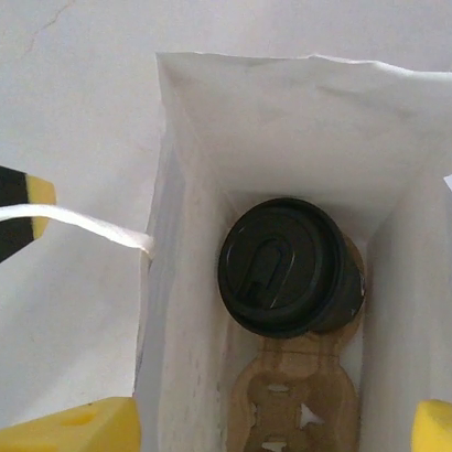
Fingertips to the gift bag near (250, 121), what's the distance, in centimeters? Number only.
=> 13.5
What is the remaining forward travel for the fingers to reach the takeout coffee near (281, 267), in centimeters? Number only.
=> 16.3
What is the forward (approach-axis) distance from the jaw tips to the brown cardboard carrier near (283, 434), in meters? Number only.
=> 0.191
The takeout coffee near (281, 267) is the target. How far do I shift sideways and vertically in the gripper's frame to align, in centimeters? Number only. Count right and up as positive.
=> [0.4, -4.6]
